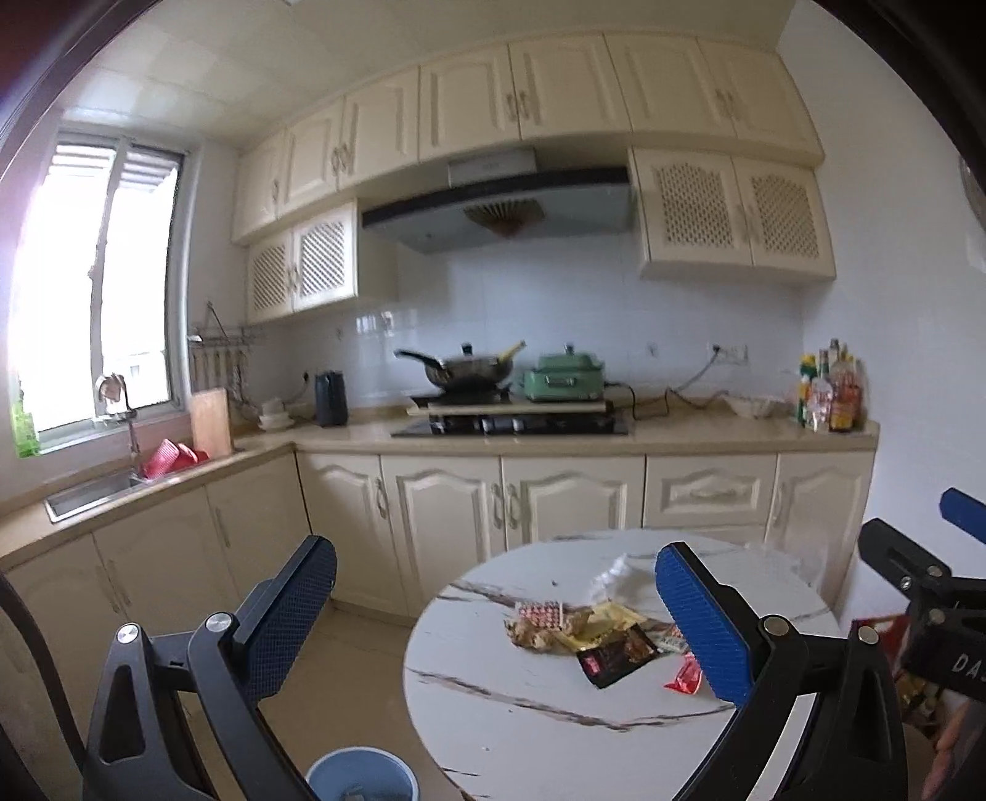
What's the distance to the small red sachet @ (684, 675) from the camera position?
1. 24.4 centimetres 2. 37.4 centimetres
1.
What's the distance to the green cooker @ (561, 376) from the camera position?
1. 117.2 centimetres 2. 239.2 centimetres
1.
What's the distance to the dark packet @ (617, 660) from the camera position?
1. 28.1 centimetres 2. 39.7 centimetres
1.
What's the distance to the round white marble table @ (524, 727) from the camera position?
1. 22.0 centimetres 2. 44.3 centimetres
1.
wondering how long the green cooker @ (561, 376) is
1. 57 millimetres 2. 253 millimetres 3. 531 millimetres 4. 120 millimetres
2.
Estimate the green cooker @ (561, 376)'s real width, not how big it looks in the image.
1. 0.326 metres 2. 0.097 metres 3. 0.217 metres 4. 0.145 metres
4.
